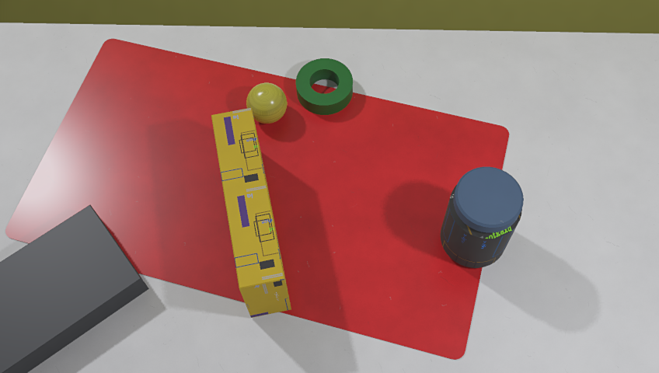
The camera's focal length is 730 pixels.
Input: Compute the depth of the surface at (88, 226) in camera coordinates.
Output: Looks like 69.8 cm.
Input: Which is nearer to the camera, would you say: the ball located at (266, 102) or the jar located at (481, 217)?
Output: The jar is the nearer one.
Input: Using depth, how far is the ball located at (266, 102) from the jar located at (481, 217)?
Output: Estimated: 25.7 cm.
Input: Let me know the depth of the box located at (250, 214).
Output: Estimated at 64.0 cm.
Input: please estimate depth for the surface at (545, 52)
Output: Roughly 81.8 cm.
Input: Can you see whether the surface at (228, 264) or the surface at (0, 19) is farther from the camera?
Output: I think the surface at (0, 19).
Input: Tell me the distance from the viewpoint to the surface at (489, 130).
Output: Maybe 77.2 cm.
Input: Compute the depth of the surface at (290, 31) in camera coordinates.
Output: Looks like 84.0 cm.
